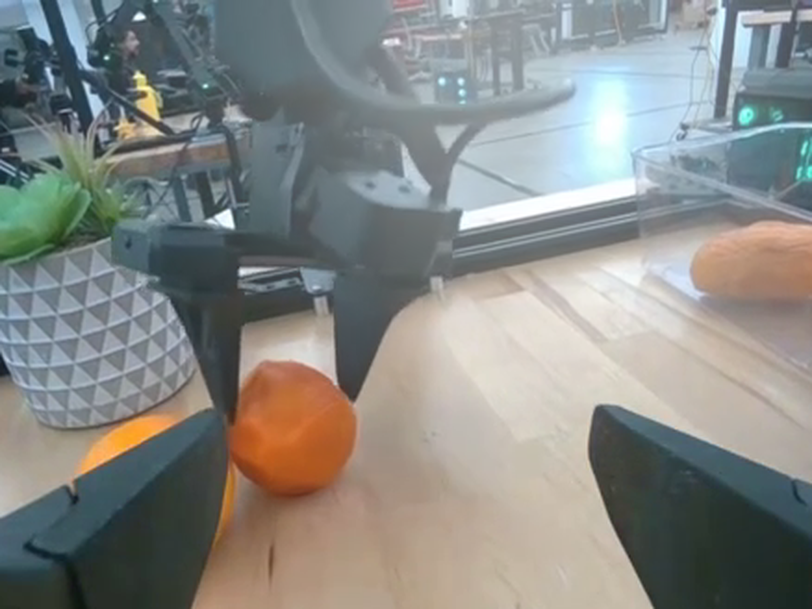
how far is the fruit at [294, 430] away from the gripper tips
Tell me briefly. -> The fruit at [294, 430] is 20 centimetres away.
